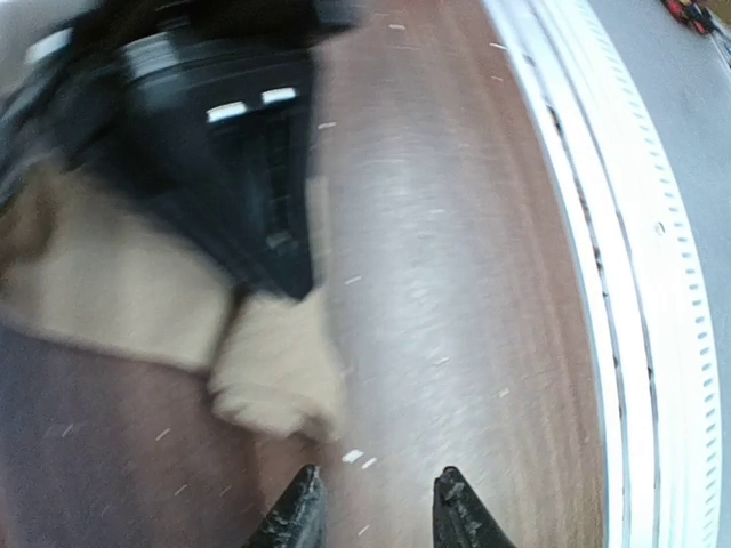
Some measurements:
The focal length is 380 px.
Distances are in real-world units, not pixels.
The distance of the spot at pixel 151,248 from the spot at pixel 247,166 is about 5.2 cm.
The distance of the spot at pixel 484,37 from the spot at pixel 318,437 is about 24.8 cm.
The distance of the spot at pixel 682,98 from the spot at pixel 379,333 is about 37.6 cm.
Of the spot at pixel 682,98 and the spot at pixel 151,248, the camera is closer to the spot at pixel 151,248.
In this image, the depth of the spot at pixel 247,166 is roughly 12.1 cm.
